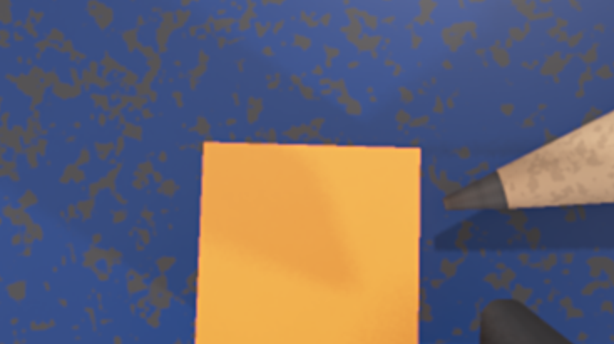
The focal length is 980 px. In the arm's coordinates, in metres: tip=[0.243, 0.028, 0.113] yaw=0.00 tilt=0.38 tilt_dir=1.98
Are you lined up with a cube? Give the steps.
Cube: at (310, 258)
Going straight down, the gripper lands at: (255, 323)
Error right in the image ≈ 0.007 m
Error up in the image ≈ 0.009 m
Image right, in the arm's axes = (cos(yaw), sin(yaw)) = (cos(0.00), sin(0.00)) = (1.000, 0.000)
Image up, in the arm's axes = (-sin(yaw), cos(yaw)) = (0.000, 1.000)
Move = error right × image right + error up × image up = 0.007 × (1.000, 0.000) + 0.009 × (0.000, 1.000) = (0.007, 0.009) m
Target = tip + move = (0.243, 0.028) + (0.007, 0.009) = (0.250, 0.037) m
Distance to move = √(0.007² + 0.009²) = 0.011 m
Lined up (within 0.02 m)? 0.011 < 0.02, so yes
